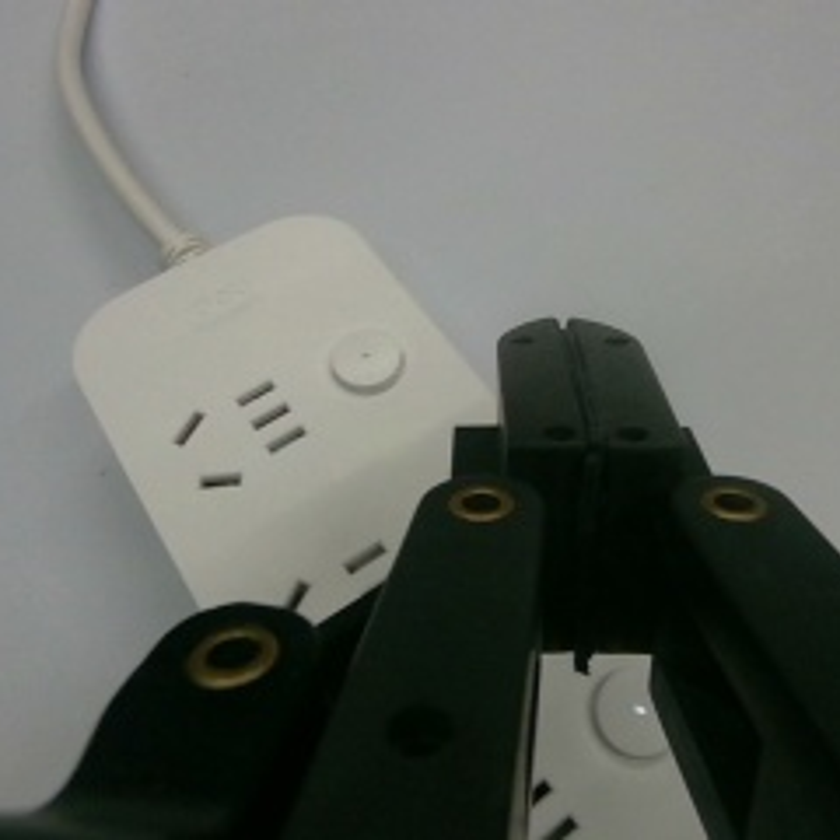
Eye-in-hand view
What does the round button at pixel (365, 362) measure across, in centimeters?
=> It measures about 1.5 centimeters.
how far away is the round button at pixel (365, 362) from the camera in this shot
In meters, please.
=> 0.155 meters or so.
